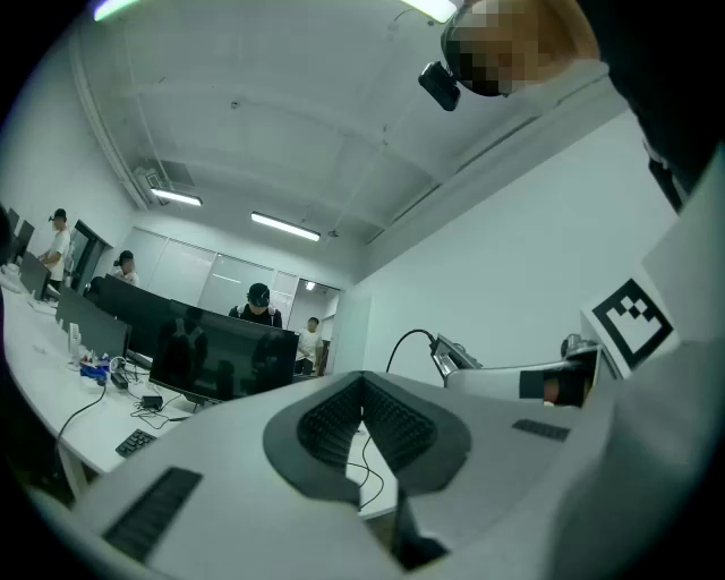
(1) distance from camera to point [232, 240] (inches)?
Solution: 107.4 inches.
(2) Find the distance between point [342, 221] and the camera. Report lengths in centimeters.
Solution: 338.4 centimeters.
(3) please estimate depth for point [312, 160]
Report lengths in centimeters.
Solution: 213.2 centimeters.
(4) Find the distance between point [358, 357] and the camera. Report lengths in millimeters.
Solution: 2610 millimeters.
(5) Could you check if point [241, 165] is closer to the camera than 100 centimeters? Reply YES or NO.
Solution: NO.
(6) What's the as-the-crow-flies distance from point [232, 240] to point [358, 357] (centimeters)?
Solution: 312.8 centimeters.
